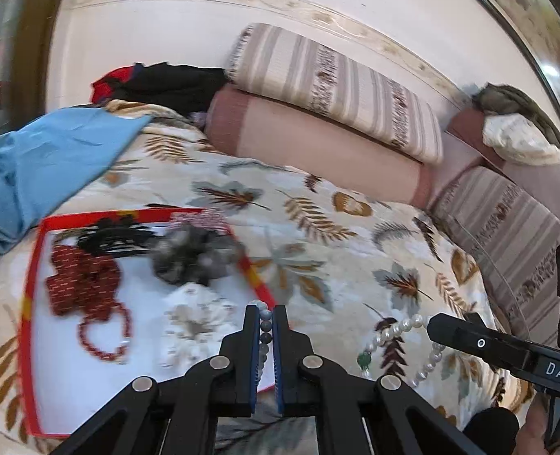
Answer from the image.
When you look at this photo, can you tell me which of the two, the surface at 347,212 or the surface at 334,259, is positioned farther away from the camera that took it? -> The more distant is the surface at 347,212.
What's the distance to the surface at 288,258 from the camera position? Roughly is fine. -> Maybe 38 centimeters.
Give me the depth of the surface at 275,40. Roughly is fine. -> 60 centimeters.
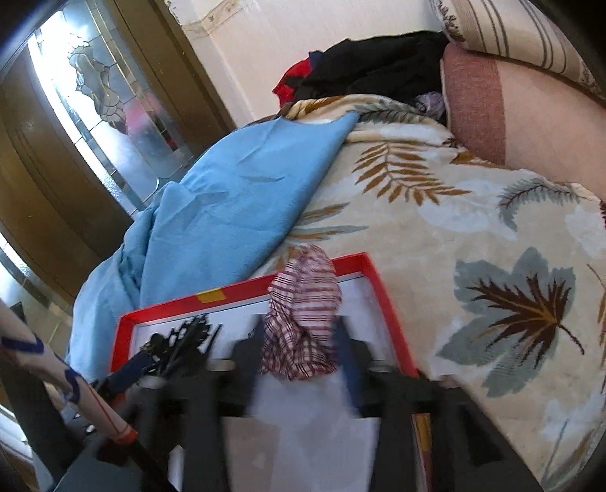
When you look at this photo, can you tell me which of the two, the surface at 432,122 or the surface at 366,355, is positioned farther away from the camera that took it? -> The more distant is the surface at 432,122.
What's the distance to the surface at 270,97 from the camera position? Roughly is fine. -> Maybe 76 centimeters.
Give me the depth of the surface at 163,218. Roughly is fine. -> 32 centimeters.
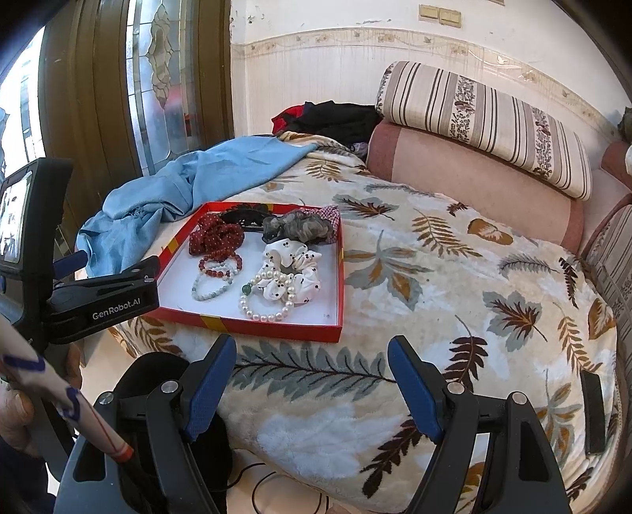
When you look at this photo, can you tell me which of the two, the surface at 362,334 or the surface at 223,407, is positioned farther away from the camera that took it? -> The more distant is the surface at 362,334.
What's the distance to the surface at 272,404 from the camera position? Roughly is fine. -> Maybe 21 centimeters.
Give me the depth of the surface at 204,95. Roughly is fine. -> 90 centimeters.
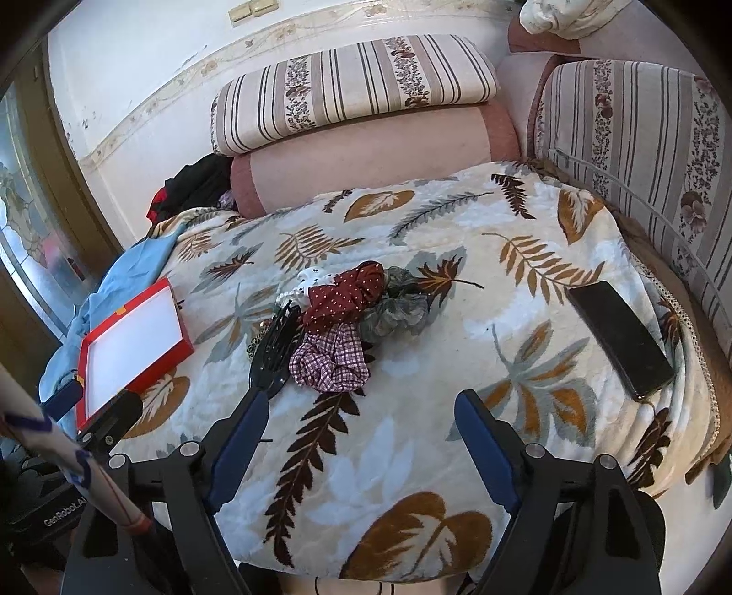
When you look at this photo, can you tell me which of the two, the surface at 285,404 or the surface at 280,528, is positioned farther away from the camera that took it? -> The more distant is the surface at 285,404.
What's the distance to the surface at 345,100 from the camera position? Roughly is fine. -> Maybe 50 centimeters.
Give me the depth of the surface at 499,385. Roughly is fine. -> 22 centimeters.
